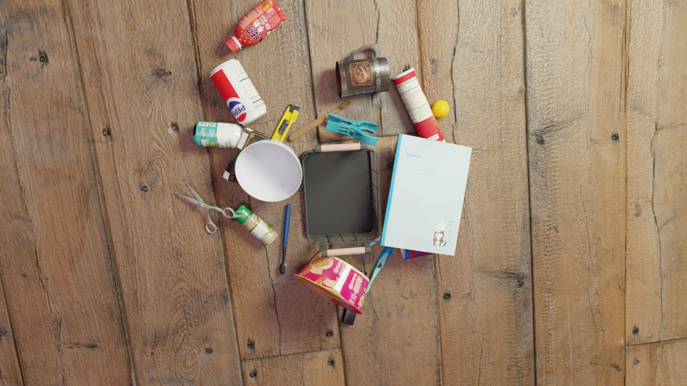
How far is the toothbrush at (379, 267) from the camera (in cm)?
119.2
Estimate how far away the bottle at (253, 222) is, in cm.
113.2
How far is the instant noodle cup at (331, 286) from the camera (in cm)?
111.6
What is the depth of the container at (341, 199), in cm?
109.7
